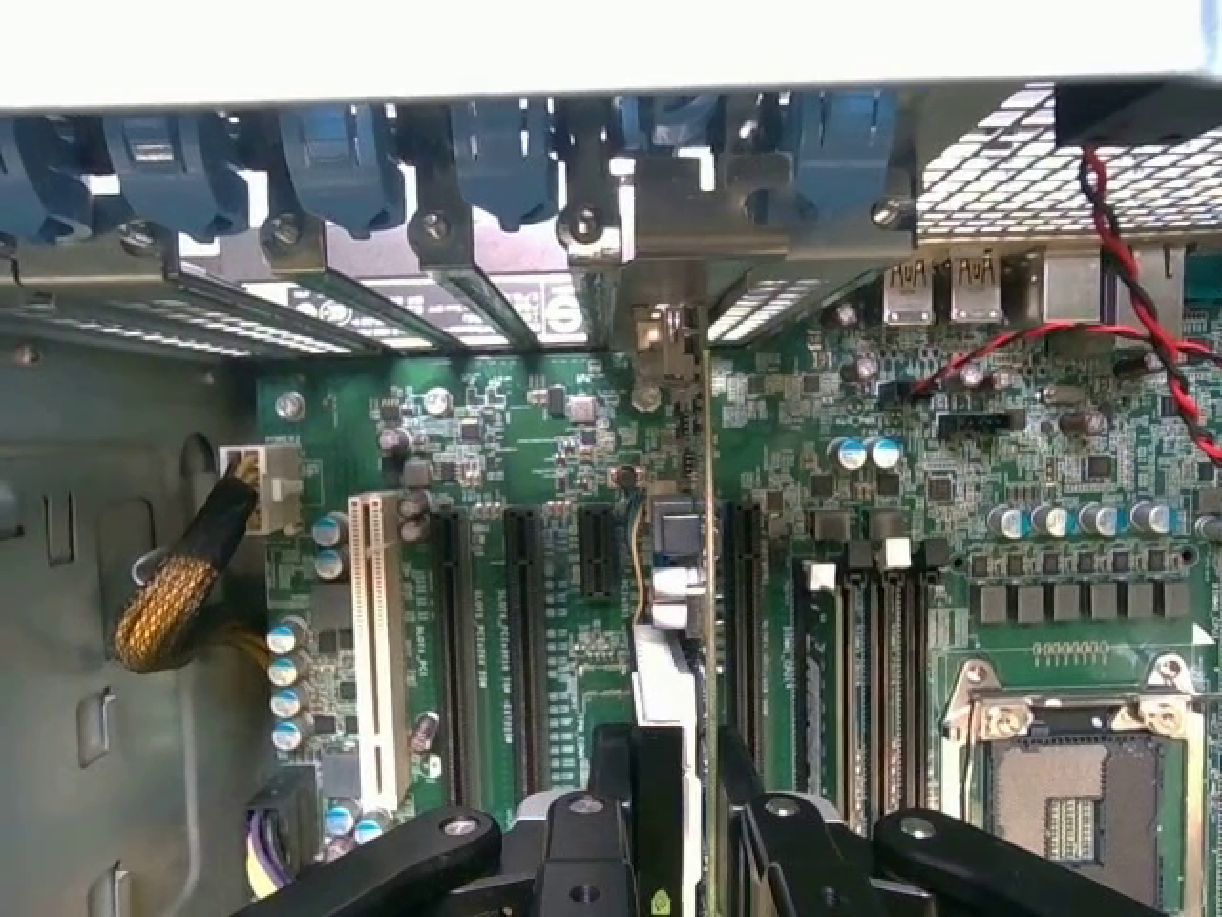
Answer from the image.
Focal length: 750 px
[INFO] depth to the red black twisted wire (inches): 4.1
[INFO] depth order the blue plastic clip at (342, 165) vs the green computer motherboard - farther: green computer motherboard
